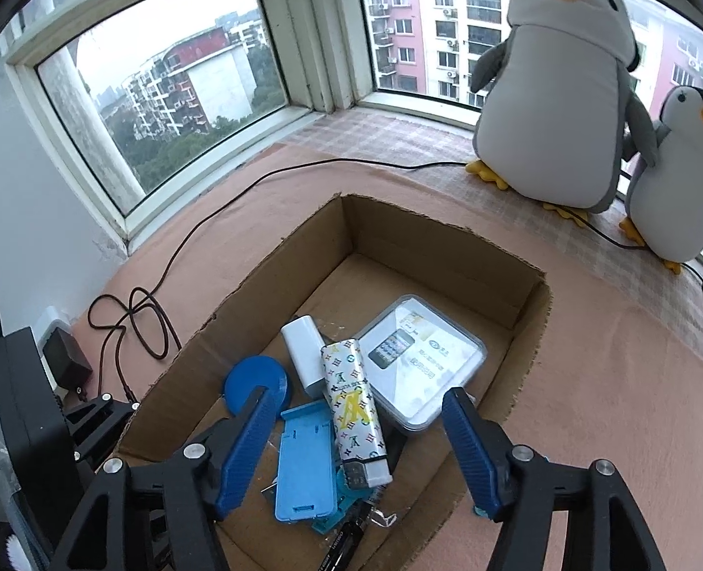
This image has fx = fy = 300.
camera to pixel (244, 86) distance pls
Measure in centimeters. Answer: 41.3 centimeters
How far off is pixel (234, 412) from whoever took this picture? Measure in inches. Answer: 7.1 inches
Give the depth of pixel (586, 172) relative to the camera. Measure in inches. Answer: 8.7 inches
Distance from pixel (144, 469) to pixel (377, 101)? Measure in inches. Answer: 22.3 inches
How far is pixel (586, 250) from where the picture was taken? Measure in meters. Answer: 0.240 meters
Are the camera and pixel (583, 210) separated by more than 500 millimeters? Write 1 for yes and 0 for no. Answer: 0
